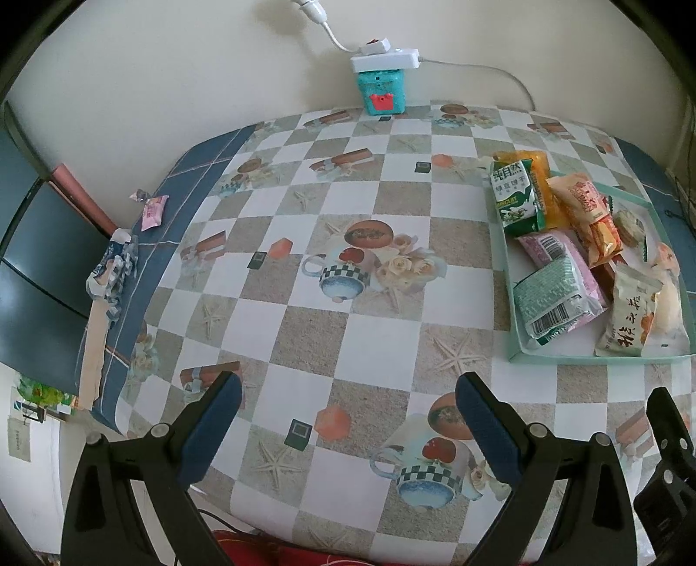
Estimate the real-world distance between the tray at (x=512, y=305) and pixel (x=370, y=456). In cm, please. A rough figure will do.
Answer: Around 17 cm.
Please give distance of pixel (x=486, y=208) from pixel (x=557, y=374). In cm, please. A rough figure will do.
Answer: Around 19 cm.
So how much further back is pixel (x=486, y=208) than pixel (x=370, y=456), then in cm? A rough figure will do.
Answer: Around 8 cm.
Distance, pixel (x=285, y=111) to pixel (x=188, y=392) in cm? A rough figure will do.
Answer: Around 59 cm.
